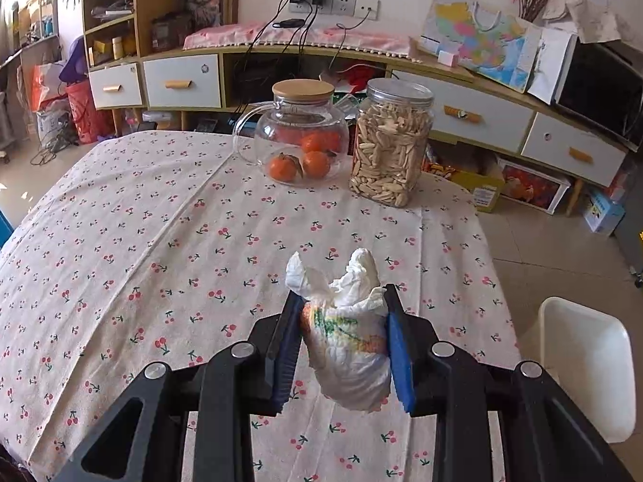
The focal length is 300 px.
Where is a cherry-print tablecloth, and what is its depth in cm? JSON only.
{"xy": [158, 241], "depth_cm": 29.9}
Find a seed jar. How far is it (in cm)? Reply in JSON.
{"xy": [392, 145], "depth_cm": 35.3}
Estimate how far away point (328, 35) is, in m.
0.777
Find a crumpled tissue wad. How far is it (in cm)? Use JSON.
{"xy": [347, 337], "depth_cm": 8.9}
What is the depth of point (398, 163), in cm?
36.4
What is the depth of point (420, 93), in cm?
32.9
